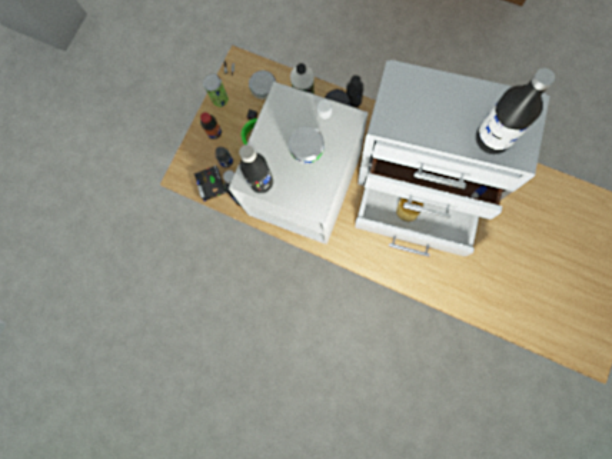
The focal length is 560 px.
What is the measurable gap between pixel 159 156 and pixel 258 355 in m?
1.030

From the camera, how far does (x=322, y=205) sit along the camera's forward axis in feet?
4.266

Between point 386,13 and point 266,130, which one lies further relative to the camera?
point 386,13

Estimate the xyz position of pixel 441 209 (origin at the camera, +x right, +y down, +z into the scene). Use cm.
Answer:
(38.1, -5.9, 159.7)

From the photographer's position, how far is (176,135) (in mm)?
2642

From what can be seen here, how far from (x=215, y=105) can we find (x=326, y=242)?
21.53 inches

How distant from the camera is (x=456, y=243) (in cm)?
149.6

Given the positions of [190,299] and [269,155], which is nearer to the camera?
[269,155]

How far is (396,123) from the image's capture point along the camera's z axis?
1217 mm

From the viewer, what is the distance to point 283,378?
7.977ft

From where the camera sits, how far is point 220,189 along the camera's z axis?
5.330 feet

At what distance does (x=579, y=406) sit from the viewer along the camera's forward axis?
7.757 ft

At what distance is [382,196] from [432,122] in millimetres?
424

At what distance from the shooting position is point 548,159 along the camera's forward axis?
2542mm

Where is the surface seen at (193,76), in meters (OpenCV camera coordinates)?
(-0.554, -0.755, 2.690)

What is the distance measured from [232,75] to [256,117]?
0.164 meters
